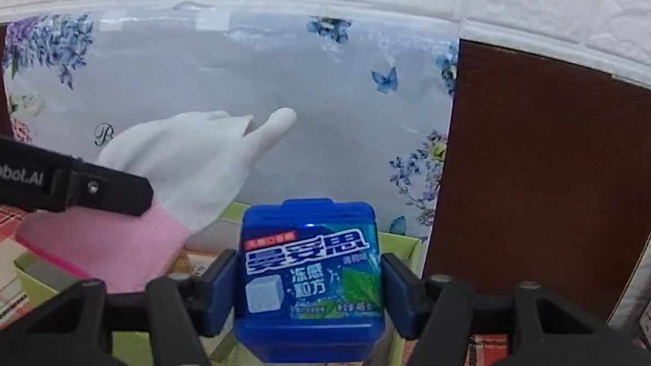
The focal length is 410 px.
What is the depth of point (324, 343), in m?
0.12
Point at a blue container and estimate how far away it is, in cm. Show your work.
Pixel: (310, 283)
Opposite edges: (240, 281), (380, 281)
Size in the image = 380 - 240 = 140 px
Real size: about 4.6 cm
Depth = focal length * real size / size in the image = 410 * 4.6 / 140 = 13.5 cm
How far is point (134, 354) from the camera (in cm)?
21.1
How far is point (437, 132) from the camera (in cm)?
28.4
